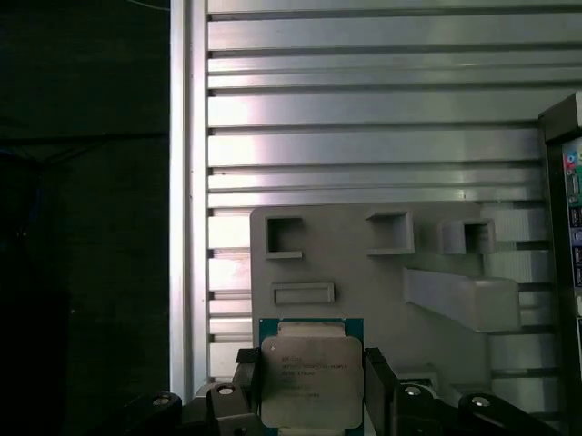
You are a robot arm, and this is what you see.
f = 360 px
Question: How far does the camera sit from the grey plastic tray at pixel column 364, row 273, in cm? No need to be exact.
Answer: 34 centimetres from the camera.

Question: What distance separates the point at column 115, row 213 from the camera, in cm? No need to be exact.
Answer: Somewhere near 118 centimetres.

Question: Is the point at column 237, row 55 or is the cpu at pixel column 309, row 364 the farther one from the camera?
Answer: That would be the point at column 237, row 55.

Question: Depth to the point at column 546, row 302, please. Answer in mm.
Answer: About 339 millimetres from the camera.

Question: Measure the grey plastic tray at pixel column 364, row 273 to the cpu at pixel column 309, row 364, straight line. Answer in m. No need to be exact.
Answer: I'd say 0.20 metres.

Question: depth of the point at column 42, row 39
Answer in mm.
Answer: Roughly 1250 millimetres.

